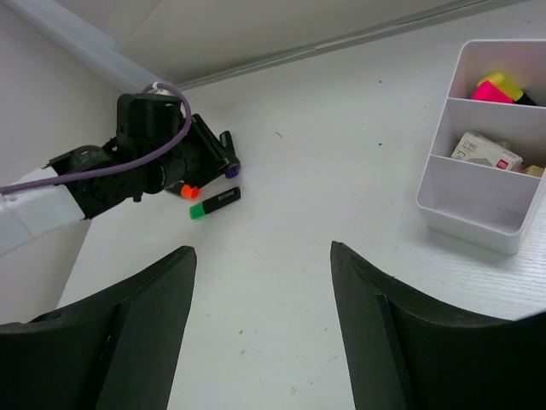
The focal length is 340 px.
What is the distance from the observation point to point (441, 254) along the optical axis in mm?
375

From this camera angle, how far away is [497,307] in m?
0.330

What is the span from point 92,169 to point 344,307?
330 millimetres

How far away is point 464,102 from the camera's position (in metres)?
0.308

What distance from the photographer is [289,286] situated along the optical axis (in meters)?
0.462

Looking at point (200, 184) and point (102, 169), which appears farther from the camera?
point (200, 184)

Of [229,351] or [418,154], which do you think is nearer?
[418,154]

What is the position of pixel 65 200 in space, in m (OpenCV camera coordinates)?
(-0.221, -0.007, 0.353)

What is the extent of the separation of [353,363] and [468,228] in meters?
0.267

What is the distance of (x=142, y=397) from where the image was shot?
89 millimetres

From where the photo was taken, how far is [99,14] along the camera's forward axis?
74.3 cm

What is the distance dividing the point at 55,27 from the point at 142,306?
977 mm

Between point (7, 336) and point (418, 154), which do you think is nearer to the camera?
point (7, 336)

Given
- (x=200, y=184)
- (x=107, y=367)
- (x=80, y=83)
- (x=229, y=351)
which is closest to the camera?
(x=107, y=367)

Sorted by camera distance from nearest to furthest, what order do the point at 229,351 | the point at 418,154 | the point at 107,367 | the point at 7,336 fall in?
1. the point at 7,336
2. the point at 107,367
3. the point at 418,154
4. the point at 229,351

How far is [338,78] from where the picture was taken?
561 mm

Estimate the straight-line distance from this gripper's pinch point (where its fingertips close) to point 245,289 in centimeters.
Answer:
36.6

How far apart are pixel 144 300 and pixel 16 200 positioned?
32.4cm

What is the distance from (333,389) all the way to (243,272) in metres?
0.206

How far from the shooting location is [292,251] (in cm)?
48.1

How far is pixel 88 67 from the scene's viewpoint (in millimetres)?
881

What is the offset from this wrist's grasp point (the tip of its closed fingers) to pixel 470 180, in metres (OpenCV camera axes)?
(0.200, -0.046, 0.183)

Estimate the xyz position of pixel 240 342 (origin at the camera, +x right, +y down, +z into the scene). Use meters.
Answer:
(-0.048, 0.189, 0.469)

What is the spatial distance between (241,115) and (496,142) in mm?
452

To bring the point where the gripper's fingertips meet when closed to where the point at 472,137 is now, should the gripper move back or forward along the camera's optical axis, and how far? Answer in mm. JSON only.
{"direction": "forward", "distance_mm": 179}

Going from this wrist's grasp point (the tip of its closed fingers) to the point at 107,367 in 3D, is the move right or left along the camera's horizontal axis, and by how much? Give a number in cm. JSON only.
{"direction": "left", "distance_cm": 3.1}

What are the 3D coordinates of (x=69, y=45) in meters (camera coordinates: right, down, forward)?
(-0.514, -0.405, 0.835)
